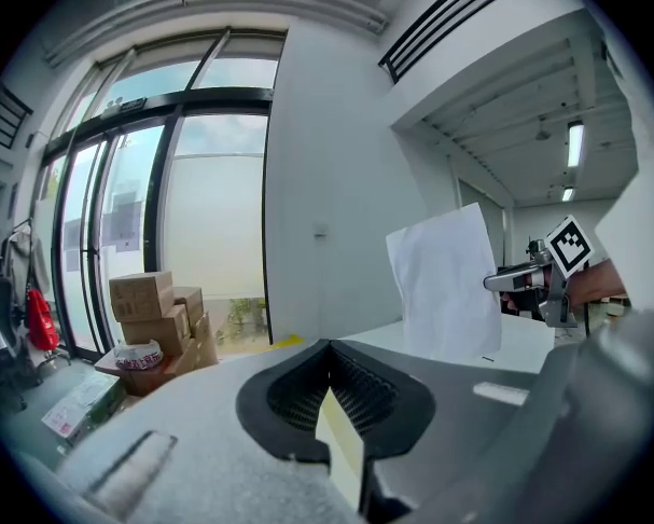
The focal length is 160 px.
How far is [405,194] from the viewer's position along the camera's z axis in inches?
54.69

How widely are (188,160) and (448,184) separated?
9.371 ft

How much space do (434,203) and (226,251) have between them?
6.920ft

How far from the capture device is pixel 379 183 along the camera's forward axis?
127.8cm

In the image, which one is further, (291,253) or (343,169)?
(343,169)

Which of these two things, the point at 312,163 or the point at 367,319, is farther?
the point at 367,319

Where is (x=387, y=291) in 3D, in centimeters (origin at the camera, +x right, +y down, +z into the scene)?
(51.7, 25.4, 133.5)

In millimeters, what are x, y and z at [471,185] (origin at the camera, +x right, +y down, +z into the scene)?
(2374, -1253, 2011)

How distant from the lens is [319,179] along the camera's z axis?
1.09m

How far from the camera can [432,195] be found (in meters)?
1.55

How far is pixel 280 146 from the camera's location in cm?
98.0

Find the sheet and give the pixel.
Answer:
(447,286)

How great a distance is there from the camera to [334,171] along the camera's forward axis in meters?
1.13

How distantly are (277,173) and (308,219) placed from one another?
1.251ft

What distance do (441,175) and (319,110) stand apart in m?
1.59

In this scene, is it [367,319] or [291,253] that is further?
[367,319]

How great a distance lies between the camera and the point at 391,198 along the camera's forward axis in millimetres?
1327

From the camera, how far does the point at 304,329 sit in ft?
3.57
